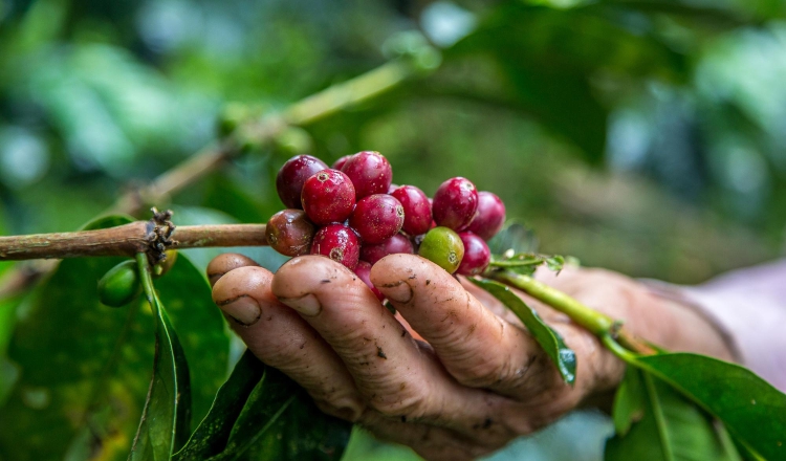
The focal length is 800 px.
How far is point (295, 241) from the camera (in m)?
0.216
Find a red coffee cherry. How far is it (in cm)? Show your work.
Position in the image: (328, 197)
Opposite edges: (310, 219), (345, 175)
Span in pixels = √((345 − 310)² + (219 − 175)²) = 56 px
True span ≈ 1.5 cm
Distance from the camera = focal length × true span ÷ span in pixels = 800 × 1.5 ÷ 56 = 21.4 cm
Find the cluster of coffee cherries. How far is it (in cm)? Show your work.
Position in the image: (379, 216)
Opposite edges: (281, 199), (497, 231)
Span in pixels = √((497 − 281)² + (231 − 199)²) = 218 px
True span ≈ 6.0 cm
Distance from the camera = focal length × true span ÷ span in pixels = 800 × 6.0 ÷ 218 = 22.0 cm
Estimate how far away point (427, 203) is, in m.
0.228
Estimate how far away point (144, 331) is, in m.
0.256
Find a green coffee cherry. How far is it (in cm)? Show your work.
Position in the image: (442, 248)
Opposite edges: (426, 234), (460, 263)
Span in pixels = √((460 − 426)² + (263 − 234)²) = 45 px
True span ≈ 1.2 cm
Distance from the camera = focal length × true span ÷ span in pixels = 800 × 1.2 ÷ 45 = 21.3 cm
